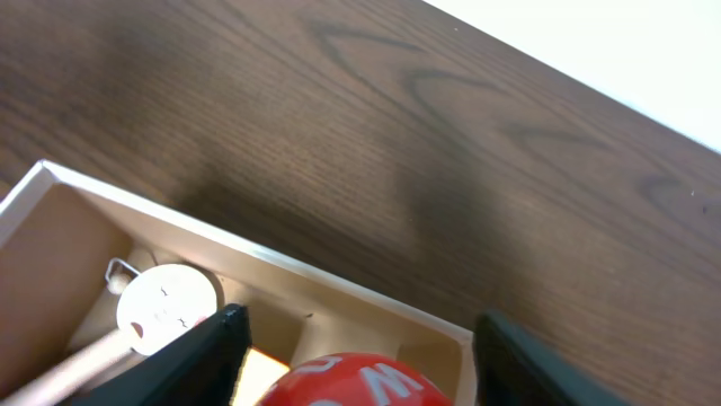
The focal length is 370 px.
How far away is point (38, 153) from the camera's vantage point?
0.773 feet

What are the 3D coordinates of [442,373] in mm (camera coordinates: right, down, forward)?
(37, 75, 159)

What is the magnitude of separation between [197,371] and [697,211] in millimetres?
442

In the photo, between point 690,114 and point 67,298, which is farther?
point 690,114

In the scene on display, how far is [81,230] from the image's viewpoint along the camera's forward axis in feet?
0.540

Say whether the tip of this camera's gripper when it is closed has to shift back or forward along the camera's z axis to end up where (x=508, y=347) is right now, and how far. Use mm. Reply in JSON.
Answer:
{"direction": "back", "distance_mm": 25}

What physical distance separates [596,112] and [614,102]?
0.031 meters

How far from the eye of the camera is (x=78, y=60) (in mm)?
266

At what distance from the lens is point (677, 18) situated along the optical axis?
293 millimetres

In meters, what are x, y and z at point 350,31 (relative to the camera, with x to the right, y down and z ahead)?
(-0.006, -0.155, 0.333)

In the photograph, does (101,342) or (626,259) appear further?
(626,259)

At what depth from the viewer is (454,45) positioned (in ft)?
1.161

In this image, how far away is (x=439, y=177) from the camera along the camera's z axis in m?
0.294

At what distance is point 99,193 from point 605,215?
0.360 m

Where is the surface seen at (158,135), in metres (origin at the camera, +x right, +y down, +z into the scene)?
(-0.141, -0.046, 0.257)

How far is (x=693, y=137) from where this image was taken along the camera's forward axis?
14.63 inches

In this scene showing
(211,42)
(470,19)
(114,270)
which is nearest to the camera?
(114,270)

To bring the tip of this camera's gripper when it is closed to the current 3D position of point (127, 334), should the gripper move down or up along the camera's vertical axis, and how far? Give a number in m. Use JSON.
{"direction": "down", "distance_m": 0.032}

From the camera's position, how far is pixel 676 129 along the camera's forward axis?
37.2 centimetres

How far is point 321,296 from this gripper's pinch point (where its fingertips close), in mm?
84

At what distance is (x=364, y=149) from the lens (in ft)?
0.946

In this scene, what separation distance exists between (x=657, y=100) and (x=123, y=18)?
0.487 metres

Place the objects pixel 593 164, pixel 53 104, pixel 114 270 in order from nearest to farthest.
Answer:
1. pixel 114 270
2. pixel 53 104
3. pixel 593 164

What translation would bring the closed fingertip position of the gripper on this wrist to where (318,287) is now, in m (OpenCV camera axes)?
(-0.016, 0.002, 0.062)

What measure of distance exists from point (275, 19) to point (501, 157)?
231 millimetres

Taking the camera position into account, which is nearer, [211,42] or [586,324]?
[586,324]

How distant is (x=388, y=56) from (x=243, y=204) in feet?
0.614
